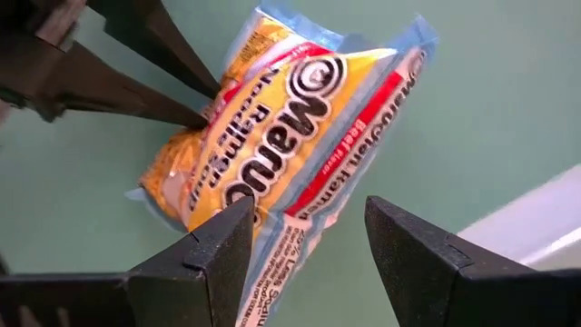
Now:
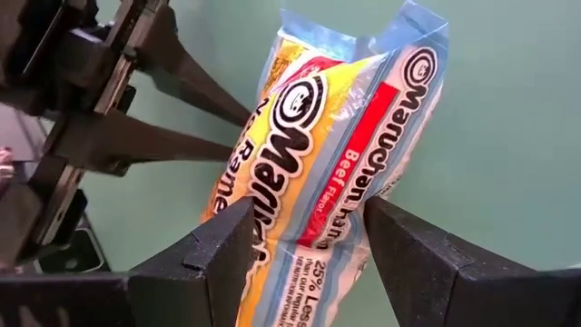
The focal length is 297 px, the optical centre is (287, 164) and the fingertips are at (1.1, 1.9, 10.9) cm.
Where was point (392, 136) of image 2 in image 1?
[390, 115]
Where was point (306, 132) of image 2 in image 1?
[326, 101]
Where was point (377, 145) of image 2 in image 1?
[380, 120]
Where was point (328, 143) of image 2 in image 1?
[344, 113]
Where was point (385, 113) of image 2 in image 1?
[391, 95]
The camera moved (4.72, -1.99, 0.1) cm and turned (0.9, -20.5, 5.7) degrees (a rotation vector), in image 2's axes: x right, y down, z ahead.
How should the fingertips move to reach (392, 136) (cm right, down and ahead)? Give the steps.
In image 1: (390, 115)
Lens distortion: small
Without the rotation = (390, 115) rotated by (-0.9, 20.5, -5.7) degrees = (525, 91)
Parallax in x = 525 - 392 = 133 px
Pixels from centre = 525 - 287 = 238 px
Depth = (focal length * move right - pixels from centre * move ahead) / parallax = (297 * 4.72 - 238 * 0.1) / 133 = (1401.84 - 23.8) / 133 = 1378.04 / 133 = 10.4 cm
Right of the camera = (x - centre x) * depth / focal length = (392 - 287) * 10.4 / 297 = 3.7 cm
Down from the camera = (y - centre y) * depth / focal length = (136 - 164) * 10.4 / 297 = -1.0 cm
From the fingertips = (right, down, depth) - fingertips = (3.7, -1.0, 10.4) - (1.1, 1.9, 10.9) = (2.6, -2.9, -0.5) cm
Between the fingers? no
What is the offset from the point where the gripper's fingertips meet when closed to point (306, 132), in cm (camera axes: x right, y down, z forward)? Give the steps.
In image 1: (326, 101)
Lens distortion: small
Without the rotation = (326, 101) rotated by (-0.9, 20.5, -5.7) degrees = (437, 89)
Parallax in x = 437 - 306 = 131 px
Pixels from centre = 437 - 287 = 150 px
Depth = (focal length * move right - pixels from centre * move ahead) / parallax = (297 * 4.72 - 150 * 0.1) / 131 = (1401.84 - 15) / 131 = 1386.84 / 131 = 10.6 cm
Right of the camera = (x - centre x) * depth / focal length = (306 - 287) * 10.6 / 297 = 0.7 cm
Down from the camera = (y - centre y) * depth / focal length = (132 - 164) * 10.6 / 297 = -1.1 cm
From the fingertips = (right, down, depth) - fingertips = (0.7, -1.1, 10.6) - (1.1, 1.9, 10.9) = (-0.4, -3.0, -0.3) cm
Between the fingers? no
